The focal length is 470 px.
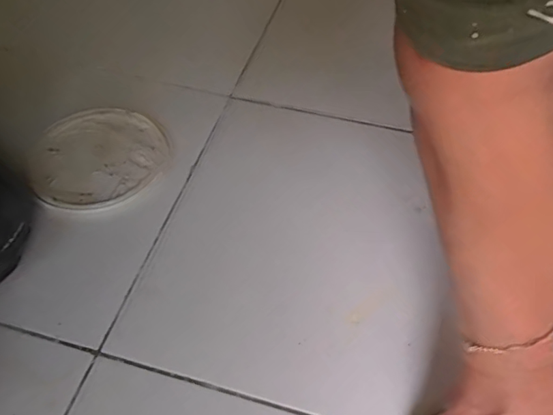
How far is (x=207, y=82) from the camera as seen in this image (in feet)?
4.468

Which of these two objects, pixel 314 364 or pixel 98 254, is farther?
pixel 98 254

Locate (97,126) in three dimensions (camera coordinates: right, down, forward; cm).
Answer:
(-23.7, -10.7, 62.4)

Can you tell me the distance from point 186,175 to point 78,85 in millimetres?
742

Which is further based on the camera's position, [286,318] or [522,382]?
[286,318]

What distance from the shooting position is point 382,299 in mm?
493

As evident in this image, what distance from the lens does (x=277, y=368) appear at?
17.80 inches

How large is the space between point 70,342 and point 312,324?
0.238m

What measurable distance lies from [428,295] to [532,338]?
17.1cm

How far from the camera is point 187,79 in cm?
135.7

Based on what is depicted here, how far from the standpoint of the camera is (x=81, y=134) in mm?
615

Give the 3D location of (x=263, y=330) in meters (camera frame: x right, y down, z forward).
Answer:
(-0.013, 0.123, 0.471)

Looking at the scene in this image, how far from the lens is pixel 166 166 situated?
59.6 cm

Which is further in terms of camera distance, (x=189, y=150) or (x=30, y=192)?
(x=189, y=150)

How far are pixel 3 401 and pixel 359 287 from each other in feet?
1.151

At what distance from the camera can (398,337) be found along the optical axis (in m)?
0.472

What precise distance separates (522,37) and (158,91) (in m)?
1.241

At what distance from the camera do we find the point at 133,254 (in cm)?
51.9

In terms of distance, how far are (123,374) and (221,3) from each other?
118.1 cm

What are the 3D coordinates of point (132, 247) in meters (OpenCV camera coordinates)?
(-0.160, 0.044, 0.526)

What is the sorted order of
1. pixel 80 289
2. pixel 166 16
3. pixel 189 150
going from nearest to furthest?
pixel 80 289, pixel 189 150, pixel 166 16

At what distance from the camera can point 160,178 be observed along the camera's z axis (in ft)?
1.902

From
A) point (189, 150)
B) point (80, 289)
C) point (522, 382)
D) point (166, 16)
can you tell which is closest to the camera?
point (522, 382)
